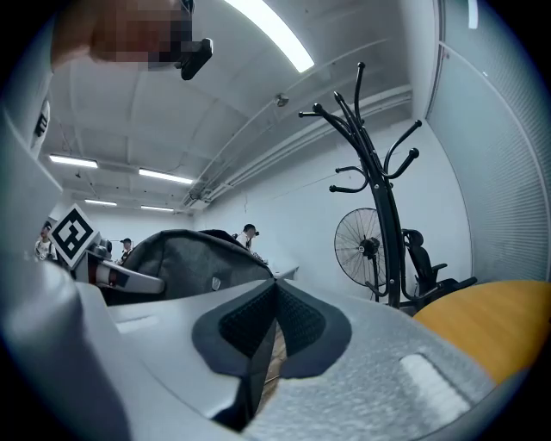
1. Quick one: depth of pixel (339,158)? (Unit: m) No need to be exact. Format: JSON
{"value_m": 1.8}
2. Report the depth value at pixel (372,257). (Unit: m) No need to be exact. Format: JSON
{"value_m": 1.0}
3. How far back from the lens is pixel (359,219)? (Unit: m) No need to be exact. Format: JSON
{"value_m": 1.1}
4. Which is closest to the camera between pixel (355,177) and pixel (279,151)? Format: JSON
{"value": "pixel (355,177)"}
5. Please determine how far apart pixel (355,177) and pixel (372,257) are. (Unit: m) No need to be exact. Format: JSON
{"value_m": 1.2}
6. How far are pixel (359,219) and pixel (339,158) from each other? (Unit: m) No need to be exact. Format: JSON
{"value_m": 1.2}
7. Estimate the distance between the camera and pixel (287,235). (Unit: m) No need to be exact. Format: JSON
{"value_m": 2.3}
